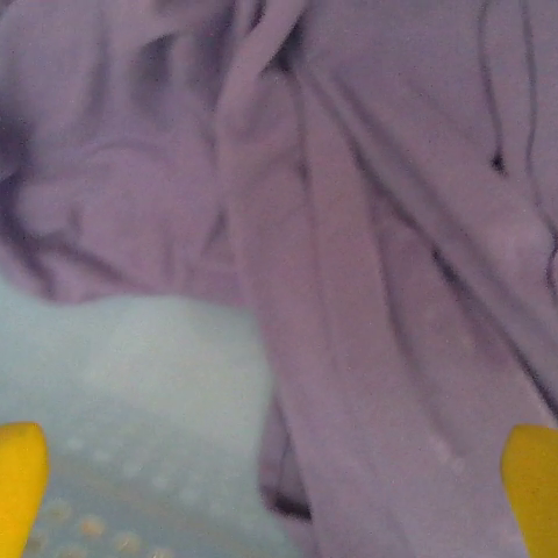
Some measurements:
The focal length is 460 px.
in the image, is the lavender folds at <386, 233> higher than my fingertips yes
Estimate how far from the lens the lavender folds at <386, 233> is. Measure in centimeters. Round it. 13 centimetres
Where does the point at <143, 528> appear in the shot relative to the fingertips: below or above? below
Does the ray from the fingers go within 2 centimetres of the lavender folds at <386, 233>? no
